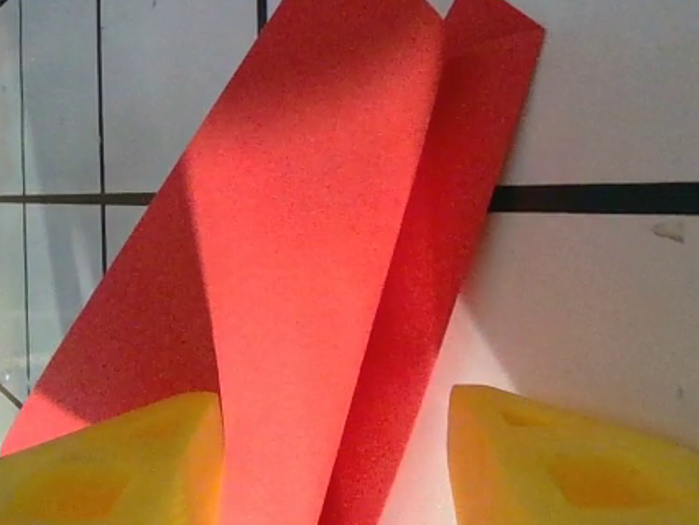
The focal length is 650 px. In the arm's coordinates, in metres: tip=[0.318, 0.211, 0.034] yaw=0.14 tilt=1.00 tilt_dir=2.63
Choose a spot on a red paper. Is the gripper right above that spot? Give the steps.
Red paper: pixel (254, 275)
Going straight down, the gripper lands at: (331, 422)
Error right in the picture ≈ -0.004 m
Error up in the picture ≈ 0.022 m
Picture right, in the arm's axes = (cos(yaw), sin(yaw)) = (cos(0.14), sin(0.14)) = (0.990, 0.140)
Picture up, in the arm's axes = (-sin(yaw), cos(yaw)) = (-0.140, 0.990)
Move = error right × picture right + error up × picture up = -0.004 × (0.990, 0.140) + 0.022 × (-0.140, 0.990) = (-0.007, 0.021) m
Target = tip + move = (0.318, 0.211) + (-0.007, 0.021) = (0.311, 0.232) m
Length of the move = √((-0.007)² + 0.021²) = 0.022 m
Lined up (within 0.02 m)? 0.022 ≥ 0.02, so no
